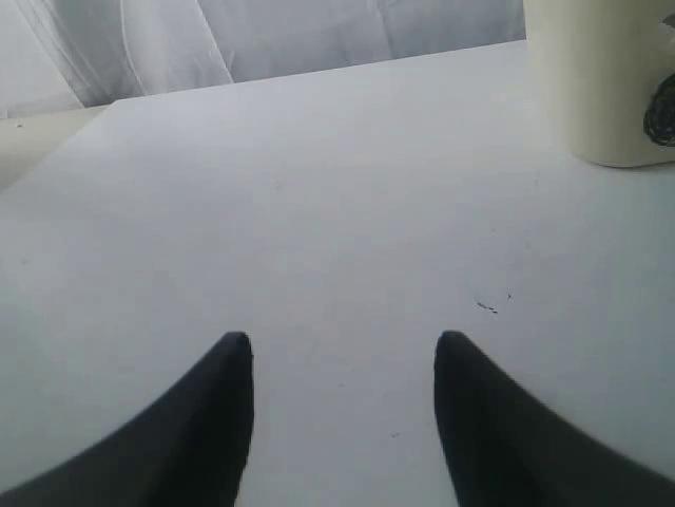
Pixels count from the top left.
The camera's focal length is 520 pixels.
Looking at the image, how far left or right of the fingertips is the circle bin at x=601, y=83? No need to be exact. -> 7 in to the right
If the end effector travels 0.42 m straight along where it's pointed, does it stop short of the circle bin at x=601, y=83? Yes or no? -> No
